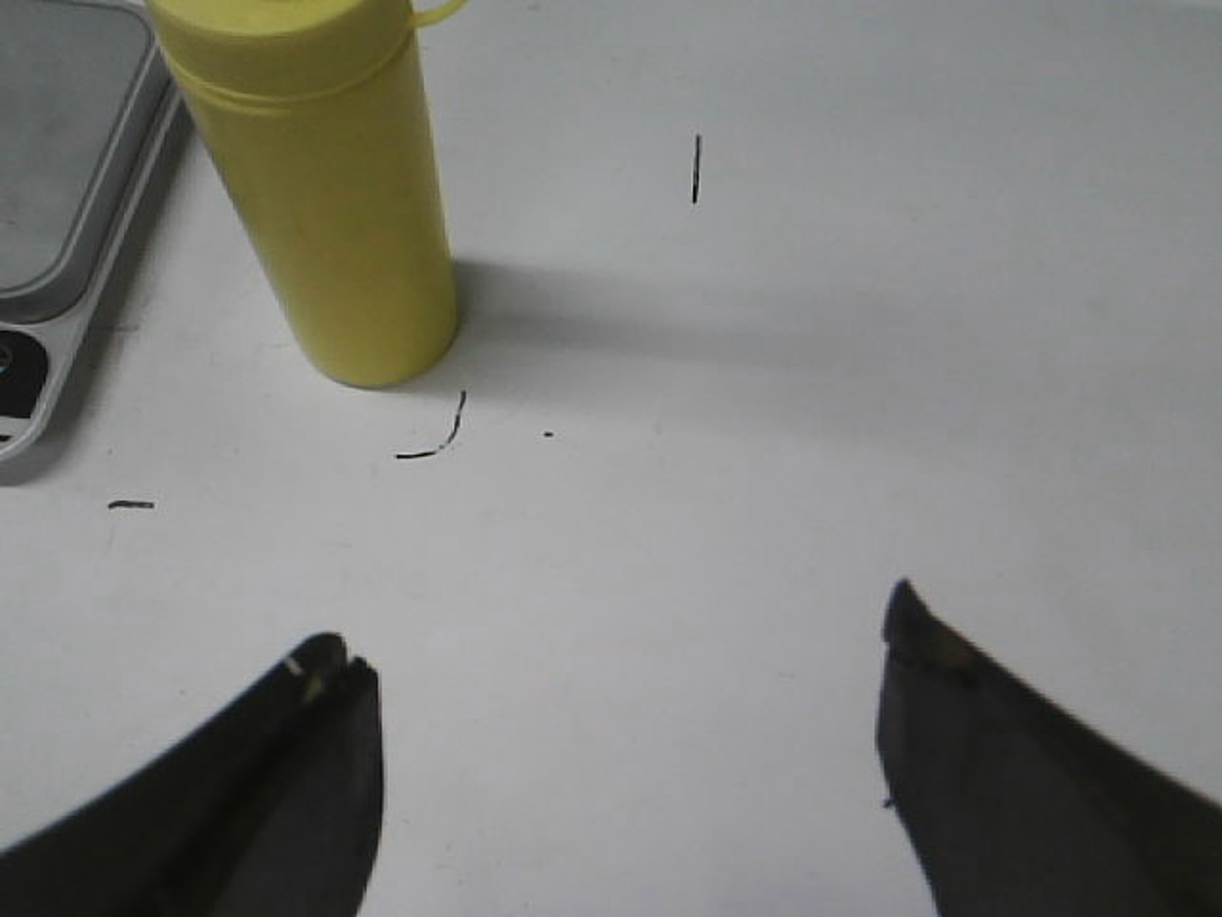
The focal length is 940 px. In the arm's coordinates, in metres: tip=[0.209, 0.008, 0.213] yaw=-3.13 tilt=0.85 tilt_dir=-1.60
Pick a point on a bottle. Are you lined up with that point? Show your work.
Bottle: pixel (302, 90)
Spot straight below the gripper: (605, 846)
Error right in the image ≈ -0.073 m
Error up in the image ≈ 0.156 m
Image right, in the arm's axes = (cos(yaw), sin(yaw)) = (cos(-3.13), sin(-3.13)) = (-1.000, -0.012)
Image up, in the arm's axes = (-sin(yaw), cos(yaw)) = (0.012, -1.000)
Move = error right · image right + error up · image up = -0.073 · (-1.000, -0.012) + 0.156 · (0.012, -1.000) = (0.075, -0.155) m
Target = tip + move = (0.209, 0.008) + (0.075, -0.155) = (0.284, -0.147) m
Distance to move = √(0.075² + (-0.155)²) = 0.172 m
Lined up (within 0.02 m)? 0.172 ≥ 0.02, so no
